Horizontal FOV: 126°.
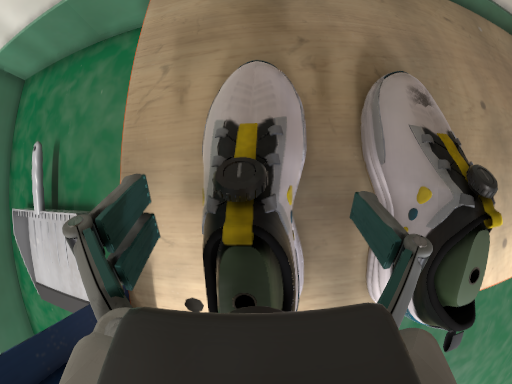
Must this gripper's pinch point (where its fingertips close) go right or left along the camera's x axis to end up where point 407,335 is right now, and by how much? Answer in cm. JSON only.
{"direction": "right", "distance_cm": 3.4}

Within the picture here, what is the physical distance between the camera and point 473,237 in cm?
9.0

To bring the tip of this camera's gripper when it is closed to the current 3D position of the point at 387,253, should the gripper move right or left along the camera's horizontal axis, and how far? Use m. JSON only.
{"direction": "right", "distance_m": 0.062}

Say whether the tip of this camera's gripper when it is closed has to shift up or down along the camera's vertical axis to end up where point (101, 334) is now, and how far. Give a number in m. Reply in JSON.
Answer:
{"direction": "down", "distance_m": 0.023}

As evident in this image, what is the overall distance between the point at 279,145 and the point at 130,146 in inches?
6.63

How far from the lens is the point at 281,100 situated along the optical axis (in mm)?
149

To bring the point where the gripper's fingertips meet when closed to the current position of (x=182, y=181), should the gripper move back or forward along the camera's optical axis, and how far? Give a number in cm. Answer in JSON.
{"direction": "forward", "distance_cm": 7.7}

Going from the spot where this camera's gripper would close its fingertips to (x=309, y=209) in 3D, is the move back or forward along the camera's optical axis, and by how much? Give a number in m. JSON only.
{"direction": "forward", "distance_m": 0.069}

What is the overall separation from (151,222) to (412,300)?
18.1cm

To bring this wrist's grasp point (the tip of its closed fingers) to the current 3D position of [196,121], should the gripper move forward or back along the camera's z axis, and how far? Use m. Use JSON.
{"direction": "forward", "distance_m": 0.077}

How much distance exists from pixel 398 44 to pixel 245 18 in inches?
7.03

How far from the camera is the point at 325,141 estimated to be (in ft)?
0.658

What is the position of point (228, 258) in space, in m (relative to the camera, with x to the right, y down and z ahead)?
(-0.012, 0.029, 0.099)

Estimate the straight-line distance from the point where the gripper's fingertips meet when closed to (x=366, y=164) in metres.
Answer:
0.120

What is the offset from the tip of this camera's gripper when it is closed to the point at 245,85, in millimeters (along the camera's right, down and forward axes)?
(-6, -84, 20)

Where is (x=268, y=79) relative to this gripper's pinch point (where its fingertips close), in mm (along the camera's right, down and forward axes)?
(11, -89, 21)

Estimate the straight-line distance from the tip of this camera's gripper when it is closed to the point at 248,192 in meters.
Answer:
0.043

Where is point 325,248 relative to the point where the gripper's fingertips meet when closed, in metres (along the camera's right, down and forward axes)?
(0.065, 0.043, 0.067)

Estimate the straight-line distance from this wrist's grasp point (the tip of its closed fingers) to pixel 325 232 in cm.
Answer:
9.7

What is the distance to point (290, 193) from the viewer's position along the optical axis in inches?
5.15
